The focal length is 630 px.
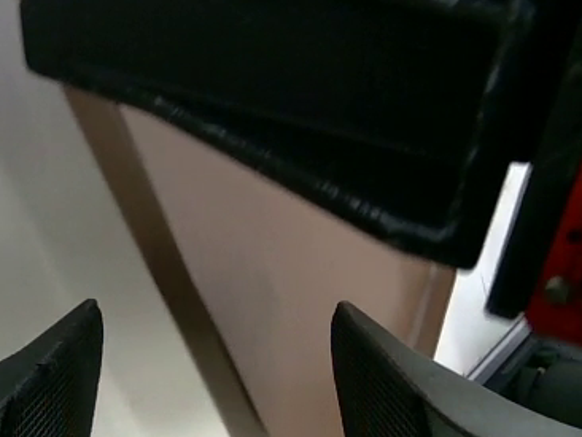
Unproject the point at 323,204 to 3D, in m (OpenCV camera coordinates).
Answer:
(0.004, -0.002, 0.072)

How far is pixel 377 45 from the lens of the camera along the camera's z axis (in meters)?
0.070

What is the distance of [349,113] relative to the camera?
7.5cm

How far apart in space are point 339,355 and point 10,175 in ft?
0.340

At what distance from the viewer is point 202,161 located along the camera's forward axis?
0.180m

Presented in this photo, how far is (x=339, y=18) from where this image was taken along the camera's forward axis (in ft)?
0.237

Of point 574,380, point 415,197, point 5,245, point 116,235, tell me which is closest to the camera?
point 415,197

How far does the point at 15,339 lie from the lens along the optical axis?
17.2 cm

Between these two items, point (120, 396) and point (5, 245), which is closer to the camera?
point (5, 245)

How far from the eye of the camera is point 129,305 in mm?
196

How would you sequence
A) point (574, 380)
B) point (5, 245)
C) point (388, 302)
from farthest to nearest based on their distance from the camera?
point (574, 380) → point (388, 302) → point (5, 245)

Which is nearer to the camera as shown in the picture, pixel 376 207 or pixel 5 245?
pixel 376 207

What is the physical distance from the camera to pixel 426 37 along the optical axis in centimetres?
6.7

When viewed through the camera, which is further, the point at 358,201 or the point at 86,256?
the point at 86,256

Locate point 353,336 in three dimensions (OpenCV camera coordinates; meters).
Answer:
(0.014, 0.026, 0.138)

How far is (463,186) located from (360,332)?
78 mm

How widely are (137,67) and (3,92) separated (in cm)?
9.9

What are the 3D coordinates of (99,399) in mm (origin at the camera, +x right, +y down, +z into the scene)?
(-60, 57, 189)

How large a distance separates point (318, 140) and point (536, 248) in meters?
0.031

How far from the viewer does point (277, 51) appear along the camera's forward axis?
78 mm

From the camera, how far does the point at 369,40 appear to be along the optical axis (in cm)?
7.1
